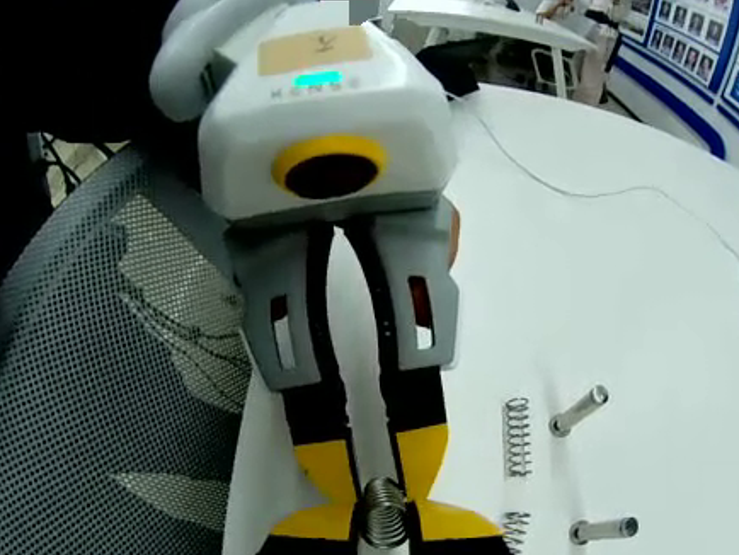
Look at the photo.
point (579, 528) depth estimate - 6.0 inches
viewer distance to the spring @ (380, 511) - 4.0 inches
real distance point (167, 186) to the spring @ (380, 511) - 9.6 inches
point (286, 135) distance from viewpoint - 2.8 inches
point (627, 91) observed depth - 103.3 inches
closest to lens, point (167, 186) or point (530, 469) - point (530, 469)
